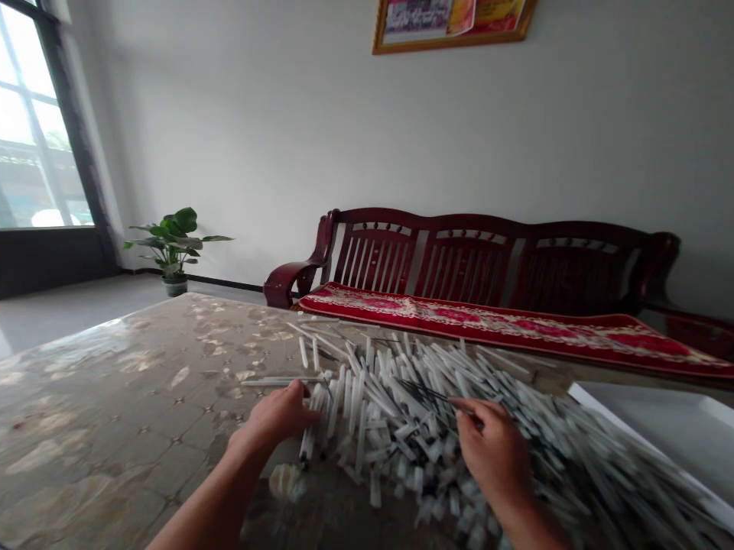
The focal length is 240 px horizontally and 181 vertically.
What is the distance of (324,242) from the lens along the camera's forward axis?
4.879ft

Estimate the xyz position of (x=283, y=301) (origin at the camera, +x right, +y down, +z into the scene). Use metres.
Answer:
(-0.366, 0.155, 1.017)

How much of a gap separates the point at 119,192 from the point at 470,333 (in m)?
2.81

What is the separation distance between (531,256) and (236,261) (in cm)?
194.2

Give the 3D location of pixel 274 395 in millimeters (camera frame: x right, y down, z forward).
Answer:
(-134, 230, 335)

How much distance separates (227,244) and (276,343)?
1522 mm

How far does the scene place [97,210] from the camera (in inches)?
71.98

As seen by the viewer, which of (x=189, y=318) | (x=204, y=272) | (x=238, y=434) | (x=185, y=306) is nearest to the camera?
(x=238, y=434)

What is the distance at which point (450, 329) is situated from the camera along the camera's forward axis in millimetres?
994

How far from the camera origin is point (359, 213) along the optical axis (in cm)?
141.8

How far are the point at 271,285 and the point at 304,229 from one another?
2.907 ft

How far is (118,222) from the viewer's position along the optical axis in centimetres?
185.9

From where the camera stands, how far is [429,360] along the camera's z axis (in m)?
0.57

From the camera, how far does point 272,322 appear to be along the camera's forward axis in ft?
2.18

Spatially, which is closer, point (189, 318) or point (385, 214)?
point (189, 318)

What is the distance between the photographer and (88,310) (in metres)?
1.45

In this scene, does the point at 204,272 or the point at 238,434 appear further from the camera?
the point at 204,272

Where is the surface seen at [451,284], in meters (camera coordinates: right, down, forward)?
(0.478, 0.070, 1.462)

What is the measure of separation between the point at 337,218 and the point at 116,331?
1198 mm

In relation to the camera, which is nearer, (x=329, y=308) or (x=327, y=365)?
(x=327, y=365)

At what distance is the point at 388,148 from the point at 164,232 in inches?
70.79

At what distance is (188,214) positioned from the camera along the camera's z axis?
1.47 metres

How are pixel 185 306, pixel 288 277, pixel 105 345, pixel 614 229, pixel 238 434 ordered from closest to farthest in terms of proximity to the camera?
pixel 238 434, pixel 105 345, pixel 185 306, pixel 288 277, pixel 614 229
